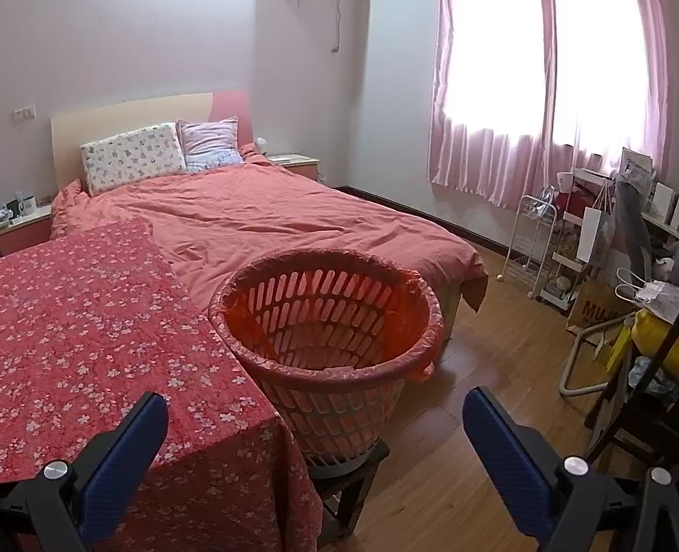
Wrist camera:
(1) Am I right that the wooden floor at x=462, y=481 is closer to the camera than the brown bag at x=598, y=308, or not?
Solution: Yes.
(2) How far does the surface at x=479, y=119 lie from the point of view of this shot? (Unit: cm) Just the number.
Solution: 212.0
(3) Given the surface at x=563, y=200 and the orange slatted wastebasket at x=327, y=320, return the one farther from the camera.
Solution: surface at x=563, y=200
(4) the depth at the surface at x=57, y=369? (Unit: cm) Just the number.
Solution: 24.1
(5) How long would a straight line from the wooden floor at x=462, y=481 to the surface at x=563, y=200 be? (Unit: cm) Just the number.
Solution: 145.4
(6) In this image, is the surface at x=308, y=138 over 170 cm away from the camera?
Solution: Yes.
